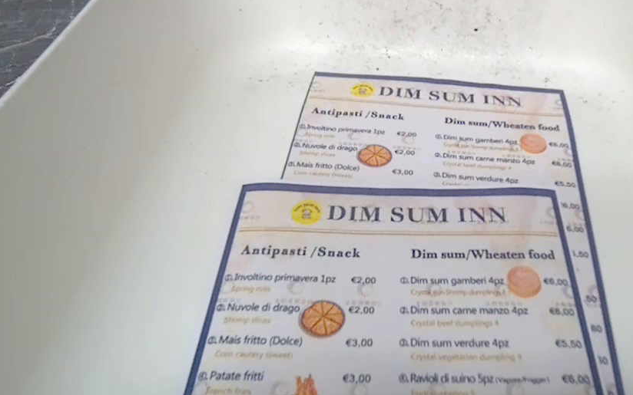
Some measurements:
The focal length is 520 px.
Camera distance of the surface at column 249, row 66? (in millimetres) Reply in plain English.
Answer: From where the picture was taken, the surface at column 249, row 66 is about 296 mm away.
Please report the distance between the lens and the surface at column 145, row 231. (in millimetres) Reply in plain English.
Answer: The surface at column 145, row 231 lies at roughly 231 mm from the camera.
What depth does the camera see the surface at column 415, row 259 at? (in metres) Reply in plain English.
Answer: The distance from the camera to the surface at column 415, row 259 is 0.204 m.
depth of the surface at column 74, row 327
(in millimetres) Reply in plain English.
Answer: The z-distance from the camera to the surface at column 74, row 327 is 202 mm.
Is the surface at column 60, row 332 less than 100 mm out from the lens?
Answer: No
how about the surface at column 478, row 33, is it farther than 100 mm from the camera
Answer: Yes
